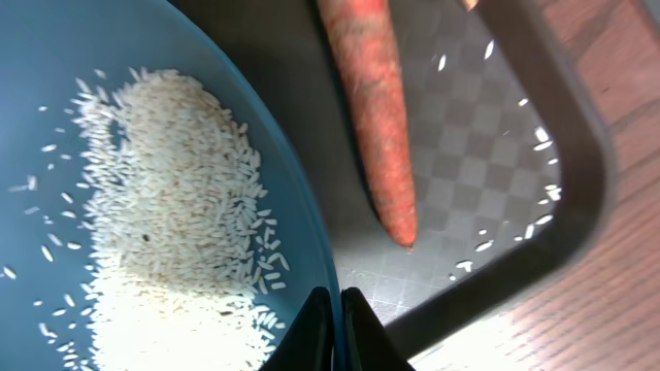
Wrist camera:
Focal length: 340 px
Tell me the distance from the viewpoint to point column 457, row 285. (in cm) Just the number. 15.6
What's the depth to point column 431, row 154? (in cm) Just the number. 15.3
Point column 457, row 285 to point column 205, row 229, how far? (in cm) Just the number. 11.7
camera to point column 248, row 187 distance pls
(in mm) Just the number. 137
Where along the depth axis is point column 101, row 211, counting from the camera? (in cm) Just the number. 15.1
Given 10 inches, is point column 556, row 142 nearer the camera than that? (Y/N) Y.
